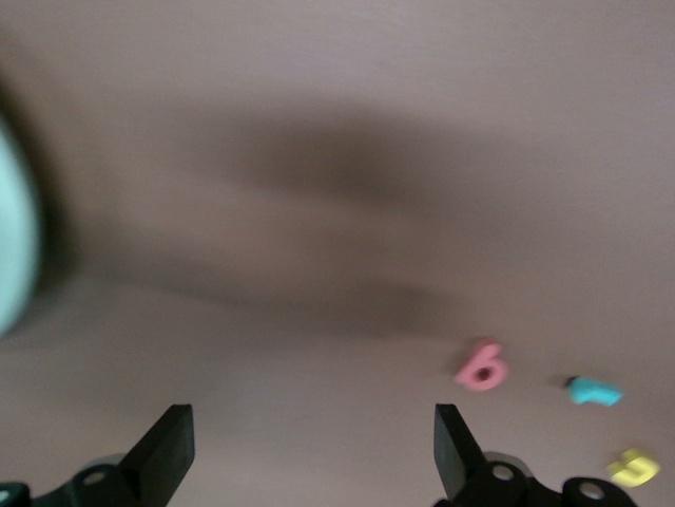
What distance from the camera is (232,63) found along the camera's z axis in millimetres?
182

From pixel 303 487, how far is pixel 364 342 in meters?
0.138

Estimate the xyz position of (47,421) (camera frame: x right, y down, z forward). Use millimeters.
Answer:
(-199, 111, 275)

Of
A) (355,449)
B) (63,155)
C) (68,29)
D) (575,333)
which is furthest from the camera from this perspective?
(355,449)

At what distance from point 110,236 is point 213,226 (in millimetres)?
57

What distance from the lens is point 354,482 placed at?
296 millimetres

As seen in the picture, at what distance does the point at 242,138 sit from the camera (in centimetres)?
19.6

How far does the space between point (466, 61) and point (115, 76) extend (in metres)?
0.159

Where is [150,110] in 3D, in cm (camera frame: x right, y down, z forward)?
(-9.0, -6.9, 19.1)

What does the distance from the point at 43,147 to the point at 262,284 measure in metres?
0.126

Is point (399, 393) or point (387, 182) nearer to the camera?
point (387, 182)

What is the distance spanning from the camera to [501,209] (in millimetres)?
208

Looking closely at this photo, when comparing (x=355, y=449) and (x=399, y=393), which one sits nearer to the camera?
(x=399, y=393)

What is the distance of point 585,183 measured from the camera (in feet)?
0.663

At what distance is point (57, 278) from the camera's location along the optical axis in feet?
0.748

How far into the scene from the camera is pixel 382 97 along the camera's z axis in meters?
0.187

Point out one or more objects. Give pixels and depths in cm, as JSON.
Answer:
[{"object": "yellow letter", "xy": [632, 466], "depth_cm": 27.9}, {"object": "green plate", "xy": [13, 255], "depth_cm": 20.2}, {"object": "bare brown worktop", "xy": [338, 158], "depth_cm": 19.9}]

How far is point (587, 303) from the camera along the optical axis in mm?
231
